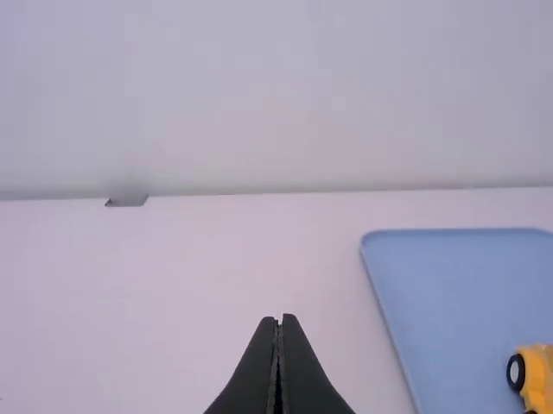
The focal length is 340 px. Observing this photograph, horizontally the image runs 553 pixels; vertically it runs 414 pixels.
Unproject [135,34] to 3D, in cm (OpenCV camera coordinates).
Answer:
(-20.5, -25.4, 48.3)

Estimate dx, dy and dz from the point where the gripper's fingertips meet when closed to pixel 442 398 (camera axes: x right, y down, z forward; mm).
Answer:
(133, 118, 177)

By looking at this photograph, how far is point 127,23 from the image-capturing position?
0.48 meters

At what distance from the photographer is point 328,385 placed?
0.190 feet

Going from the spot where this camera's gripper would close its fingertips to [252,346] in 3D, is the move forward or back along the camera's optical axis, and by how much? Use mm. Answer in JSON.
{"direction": "back", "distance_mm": 22}

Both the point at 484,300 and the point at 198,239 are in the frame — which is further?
the point at 198,239

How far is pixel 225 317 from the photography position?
35.0 centimetres

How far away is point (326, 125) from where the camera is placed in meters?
0.55

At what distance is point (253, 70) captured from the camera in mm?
507

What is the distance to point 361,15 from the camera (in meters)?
0.47

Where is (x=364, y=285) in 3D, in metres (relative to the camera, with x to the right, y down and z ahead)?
(0.099, 0.086, 0.386)

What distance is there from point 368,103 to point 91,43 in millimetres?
422

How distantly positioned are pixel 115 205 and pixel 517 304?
566 millimetres

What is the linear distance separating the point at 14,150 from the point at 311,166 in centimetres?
49.9

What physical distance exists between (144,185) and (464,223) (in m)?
0.52

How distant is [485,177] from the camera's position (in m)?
0.59

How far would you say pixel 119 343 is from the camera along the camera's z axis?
32.5 cm

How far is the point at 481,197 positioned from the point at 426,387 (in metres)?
0.39

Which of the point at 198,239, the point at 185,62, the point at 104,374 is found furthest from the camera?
the point at 185,62

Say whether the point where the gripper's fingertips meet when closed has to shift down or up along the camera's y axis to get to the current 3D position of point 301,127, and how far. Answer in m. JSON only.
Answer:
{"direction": "up", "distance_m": 0.170}

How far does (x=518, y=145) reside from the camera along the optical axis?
559 millimetres

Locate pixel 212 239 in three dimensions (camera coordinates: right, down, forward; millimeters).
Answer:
(-90, 39, 469)

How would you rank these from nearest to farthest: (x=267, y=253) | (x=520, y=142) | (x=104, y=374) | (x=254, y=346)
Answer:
(x=254, y=346) → (x=104, y=374) → (x=267, y=253) → (x=520, y=142)

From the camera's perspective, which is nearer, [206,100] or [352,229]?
[352,229]

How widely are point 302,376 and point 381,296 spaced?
333mm

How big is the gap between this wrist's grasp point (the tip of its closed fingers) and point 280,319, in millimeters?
264

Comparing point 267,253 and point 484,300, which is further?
point 267,253
